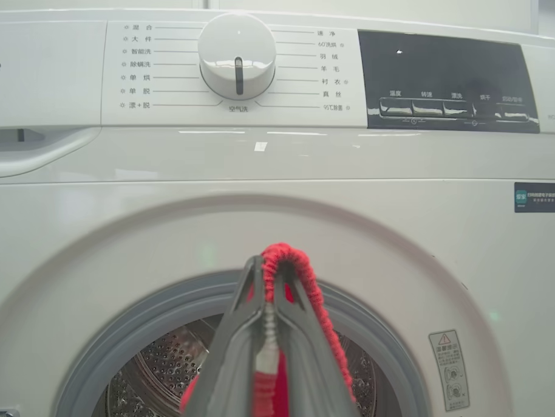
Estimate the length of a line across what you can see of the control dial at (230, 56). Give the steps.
Actual size ≈ 5.0 cm
Edges: (198, 56), (276, 56)
Size in the image = 276 - 198 = 78 px
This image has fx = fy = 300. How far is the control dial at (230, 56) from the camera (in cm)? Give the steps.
Depth = focal length · actual size / size in the image = 300 · 5.0 / 78 = 19.2 cm
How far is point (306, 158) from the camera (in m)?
0.21
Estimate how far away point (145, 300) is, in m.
0.22
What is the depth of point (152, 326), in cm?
22.1
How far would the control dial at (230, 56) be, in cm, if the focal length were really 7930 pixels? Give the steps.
Depth = focal length · actual size / size in the image = 7930 · 5.0 / 78 = 508.3 cm
